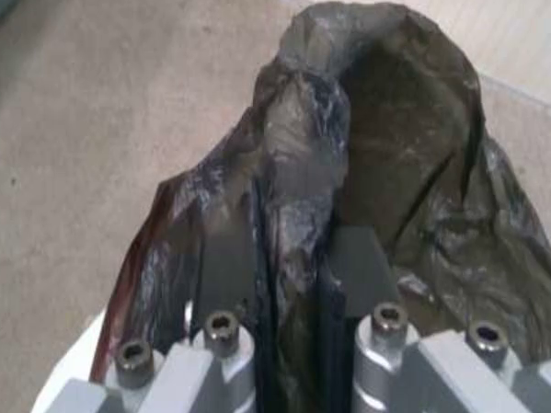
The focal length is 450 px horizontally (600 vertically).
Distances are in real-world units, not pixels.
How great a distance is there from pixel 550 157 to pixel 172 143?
71.4 centimetres

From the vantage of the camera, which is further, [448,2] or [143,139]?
[448,2]

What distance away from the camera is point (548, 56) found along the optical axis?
3.068ft

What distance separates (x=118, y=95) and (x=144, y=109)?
0.143ft

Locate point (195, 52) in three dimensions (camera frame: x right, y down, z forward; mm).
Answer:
(-135, -193, 754)

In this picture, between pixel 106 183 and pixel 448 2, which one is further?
pixel 448 2

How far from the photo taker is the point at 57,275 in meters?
0.49

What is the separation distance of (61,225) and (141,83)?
231mm

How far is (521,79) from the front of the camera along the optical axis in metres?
0.97

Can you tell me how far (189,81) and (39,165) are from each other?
254mm

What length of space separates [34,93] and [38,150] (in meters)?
0.09

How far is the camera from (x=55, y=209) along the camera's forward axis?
20.77 inches

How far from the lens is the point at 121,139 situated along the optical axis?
2.009ft

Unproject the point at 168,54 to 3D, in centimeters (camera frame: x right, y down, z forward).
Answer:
(-17.5, -18.6, 73.2)

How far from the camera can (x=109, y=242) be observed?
52.6 centimetres

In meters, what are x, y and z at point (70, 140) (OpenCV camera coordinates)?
(-0.275, -0.066, 0.587)

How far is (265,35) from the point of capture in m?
0.84

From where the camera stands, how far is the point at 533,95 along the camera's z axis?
0.99m

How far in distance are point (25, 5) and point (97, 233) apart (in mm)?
366

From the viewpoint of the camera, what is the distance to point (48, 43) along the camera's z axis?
0.67 meters

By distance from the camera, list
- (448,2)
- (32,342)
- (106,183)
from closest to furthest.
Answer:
(32,342) < (106,183) < (448,2)

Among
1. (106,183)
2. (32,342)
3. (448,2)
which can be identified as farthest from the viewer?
(448,2)
